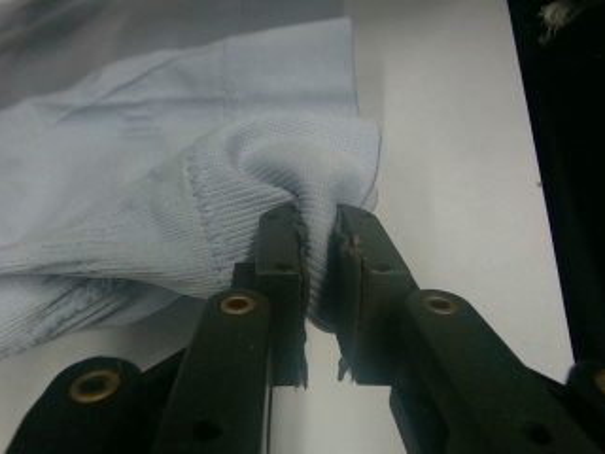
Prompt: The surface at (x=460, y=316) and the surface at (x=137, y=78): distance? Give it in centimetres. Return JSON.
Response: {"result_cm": 19.7}

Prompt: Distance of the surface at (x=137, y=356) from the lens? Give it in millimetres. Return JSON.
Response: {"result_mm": 182}

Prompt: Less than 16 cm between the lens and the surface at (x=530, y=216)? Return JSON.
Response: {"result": false}

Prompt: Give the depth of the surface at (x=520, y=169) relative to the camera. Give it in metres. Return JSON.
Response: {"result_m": 0.206}

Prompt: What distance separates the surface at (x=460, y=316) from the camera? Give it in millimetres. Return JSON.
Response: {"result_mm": 70}

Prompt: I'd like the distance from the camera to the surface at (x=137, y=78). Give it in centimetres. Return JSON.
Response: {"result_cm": 20.5}

